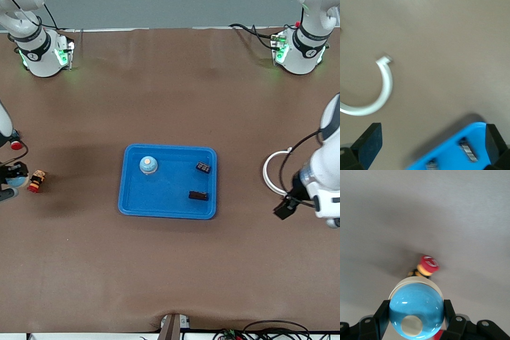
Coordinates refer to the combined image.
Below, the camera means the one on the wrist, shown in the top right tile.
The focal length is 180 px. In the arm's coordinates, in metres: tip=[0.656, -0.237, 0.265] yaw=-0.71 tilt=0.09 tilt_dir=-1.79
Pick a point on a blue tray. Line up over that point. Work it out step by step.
Blue tray: pixel (447, 155)
Going straight down, the gripper lands at: (435, 73)
Error right in the picture ≈ 0.025 m
Error up in the picture ≈ -0.227 m
Picture right, in the arm's axes = (cos(yaw), sin(yaw)) = (cos(-0.71), sin(-0.71)) = (0.758, -0.652)
Picture up, in the arm's axes = (-sin(yaw), cos(yaw)) = (0.652, 0.758)
Move = error right × picture right + error up × picture up = 0.025 × (0.758, -0.652) + (-0.227) × (0.652, 0.758) = (-0.129, -0.188) m
New position = tip + move = (0.656, -0.237) + (-0.129, -0.188) = (0.527, -0.425) m
Length of the move = √((-0.129)² + (-0.188)²) = 0.228 m
Lined up to begin with (within 0.02 m)? 0.228 ≥ 0.02, so no
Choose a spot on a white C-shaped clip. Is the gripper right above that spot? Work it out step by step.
White C-shaped clip: pixel (365, 110)
Going straight down, the gripper lands at: (435, 73)
Error right in the picture ≈ -0.170 m
Error up in the picture ≈ -0.081 m
Picture right, in the arm's axes = (cos(yaw), sin(yaw)) = (cos(-0.71), sin(-0.71)) = (0.758, -0.652)
Picture up, in the arm's axes = (-sin(yaw), cos(yaw)) = (0.652, 0.758)
Move = error right × picture right + error up × picture up = -0.170 × (0.758, -0.652) + (-0.081) × (0.652, 0.758) = (-0.182, 0.049) m
New position = tip + move = (0.656, -0.237) + (-0.182, 0.049) = (0.474, -0.188) m
Length of the move = √((-0.182)² + 0.049²) = 0.188 m
Lined up (within 0.02 m)? 0.188 ≥ 0.02, so no
